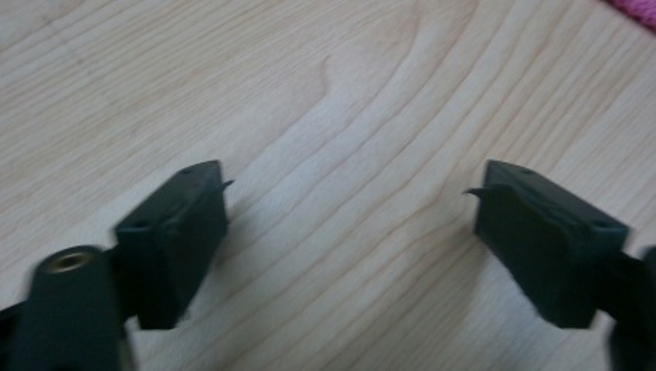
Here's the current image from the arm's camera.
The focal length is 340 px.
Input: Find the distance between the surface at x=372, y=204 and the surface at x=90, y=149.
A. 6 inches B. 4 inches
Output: B
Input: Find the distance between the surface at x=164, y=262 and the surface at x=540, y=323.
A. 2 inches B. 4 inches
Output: B
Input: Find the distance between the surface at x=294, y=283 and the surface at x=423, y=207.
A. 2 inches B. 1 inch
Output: A
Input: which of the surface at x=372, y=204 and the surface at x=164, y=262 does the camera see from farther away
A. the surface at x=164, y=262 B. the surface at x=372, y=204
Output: B
